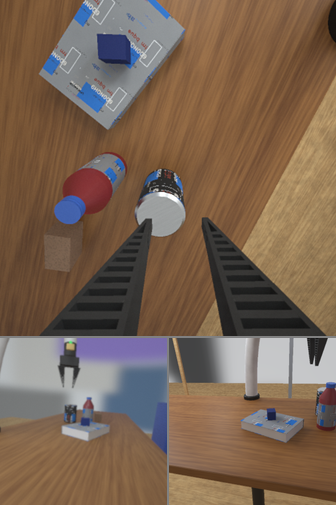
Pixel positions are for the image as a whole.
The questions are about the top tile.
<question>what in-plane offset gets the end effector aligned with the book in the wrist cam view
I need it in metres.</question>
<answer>0.112 meters to the left; 0.137 meters up</answer>
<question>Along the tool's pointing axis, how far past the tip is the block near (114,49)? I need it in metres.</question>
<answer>0.139 meters</answer>
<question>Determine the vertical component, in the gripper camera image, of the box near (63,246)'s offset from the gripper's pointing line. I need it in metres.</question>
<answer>0.153 meters down</answer>
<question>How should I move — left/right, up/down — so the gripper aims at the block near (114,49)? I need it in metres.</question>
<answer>0.084 meters to the left; 0.171 meters up</answer>
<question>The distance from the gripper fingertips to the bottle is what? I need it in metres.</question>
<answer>0.132 meters</answer>
